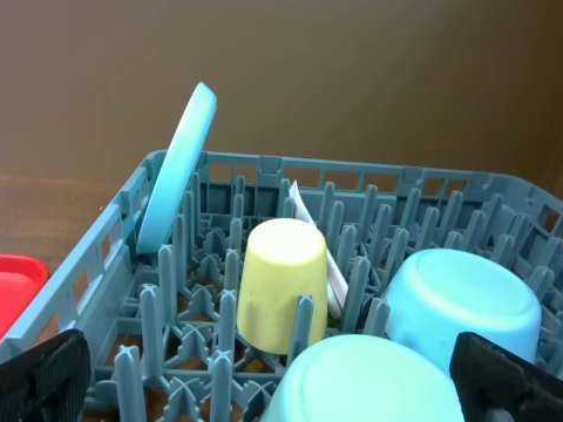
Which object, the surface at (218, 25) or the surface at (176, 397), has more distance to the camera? surface at (218, 25)
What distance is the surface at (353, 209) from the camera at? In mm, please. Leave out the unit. 516
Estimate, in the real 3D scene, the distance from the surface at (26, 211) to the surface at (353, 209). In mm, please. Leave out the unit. 441
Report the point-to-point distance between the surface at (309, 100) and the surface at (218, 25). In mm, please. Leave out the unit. 167
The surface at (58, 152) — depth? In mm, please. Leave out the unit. 592
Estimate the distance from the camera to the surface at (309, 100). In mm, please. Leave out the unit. 580
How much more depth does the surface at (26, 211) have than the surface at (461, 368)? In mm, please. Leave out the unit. 408
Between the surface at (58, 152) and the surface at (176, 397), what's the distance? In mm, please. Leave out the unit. 491
